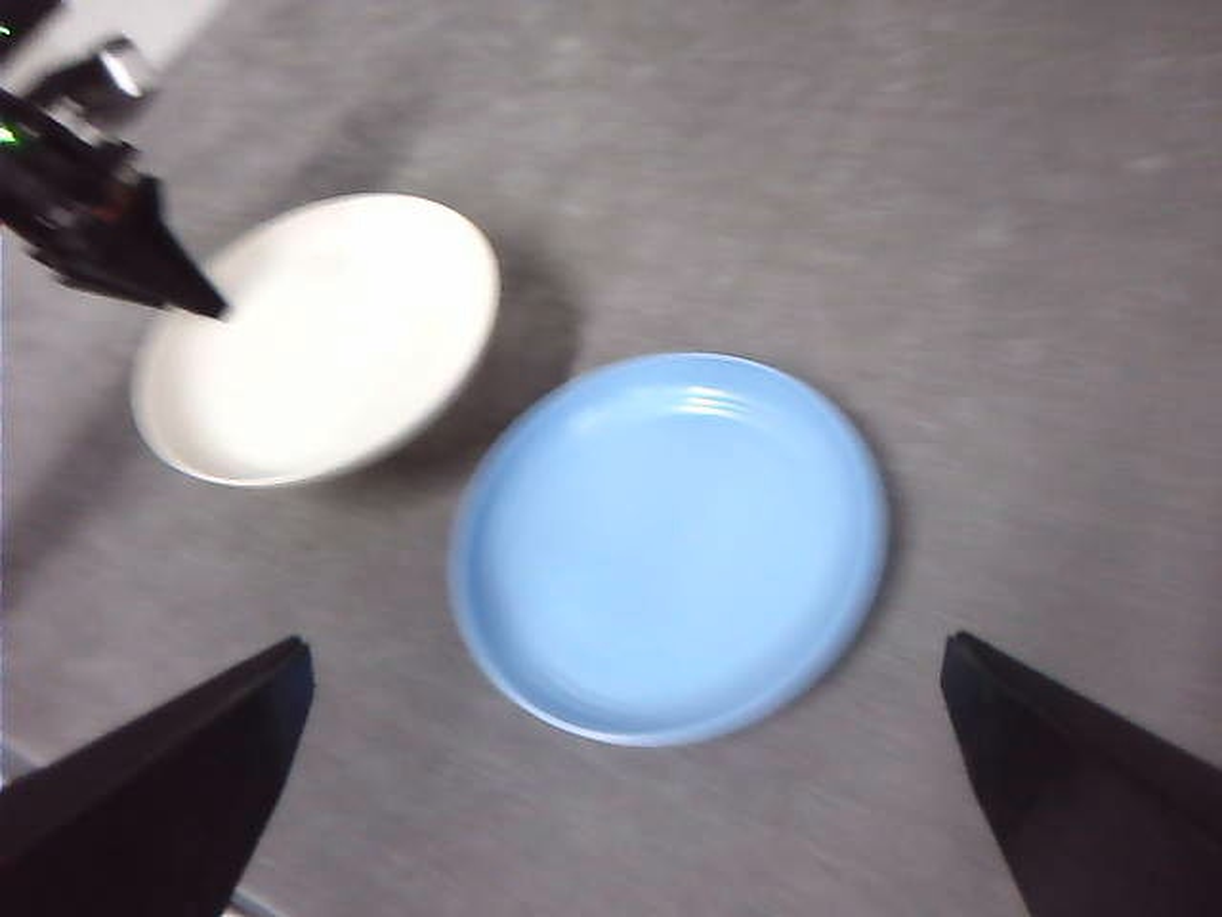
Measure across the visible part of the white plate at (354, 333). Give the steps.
Physical size ~ 20.6 cm
Edge pixels: (140, 430), (493, 253)
Size in pixels = sqrt((493 - 140)**2 + (430 - 253)**2) = 395 px
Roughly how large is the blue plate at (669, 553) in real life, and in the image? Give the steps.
Physical size ~ 20.3 cm
Edge pixels: (453, 549), (884, 549)
Size in pixels = 884 - 453 = 431 px
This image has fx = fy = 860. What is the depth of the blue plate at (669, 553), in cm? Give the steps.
Depth = focal length * physical size / size in pixels = 860 * 20.3 / 431 = 40.5 cm
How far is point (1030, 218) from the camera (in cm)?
46.8
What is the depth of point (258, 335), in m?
0.503
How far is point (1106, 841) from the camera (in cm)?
8.7
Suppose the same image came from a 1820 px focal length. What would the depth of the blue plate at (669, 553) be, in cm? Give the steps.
Depth = focal length * physical size / size in pixels = 1820 * 20.3 / 431 = 85.7 cm
